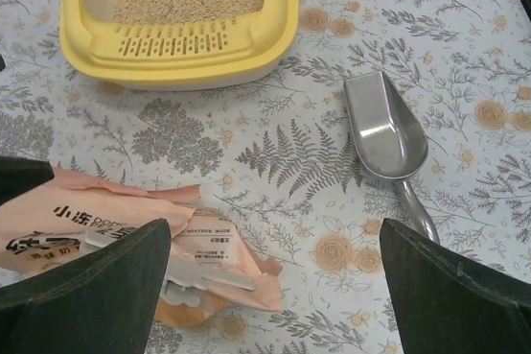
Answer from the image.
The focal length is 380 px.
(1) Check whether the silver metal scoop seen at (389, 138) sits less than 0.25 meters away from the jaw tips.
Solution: no
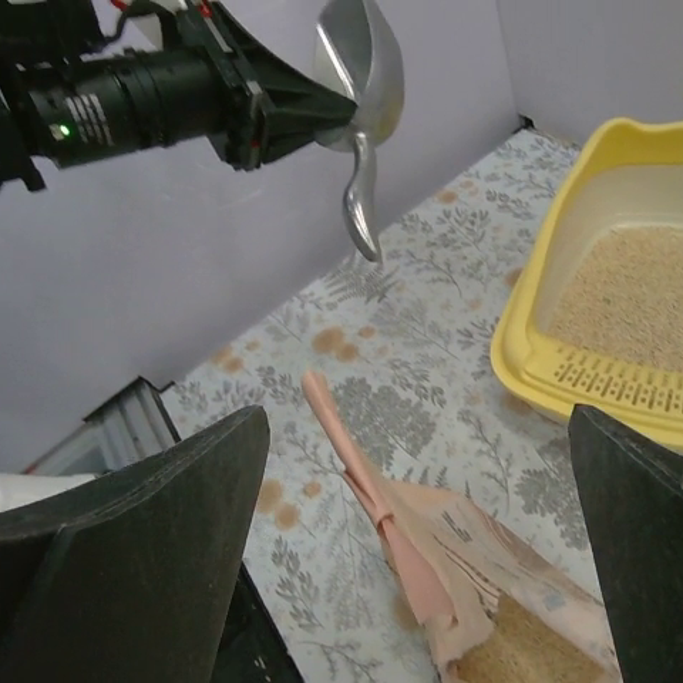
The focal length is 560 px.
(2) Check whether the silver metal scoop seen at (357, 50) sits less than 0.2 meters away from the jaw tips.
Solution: no
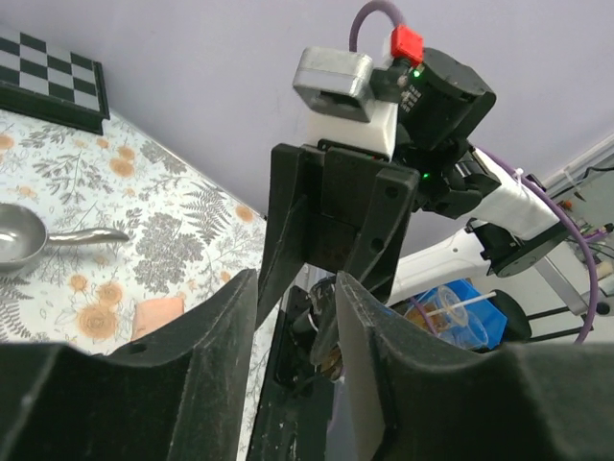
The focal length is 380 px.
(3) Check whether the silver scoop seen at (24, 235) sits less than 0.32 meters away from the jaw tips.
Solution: no
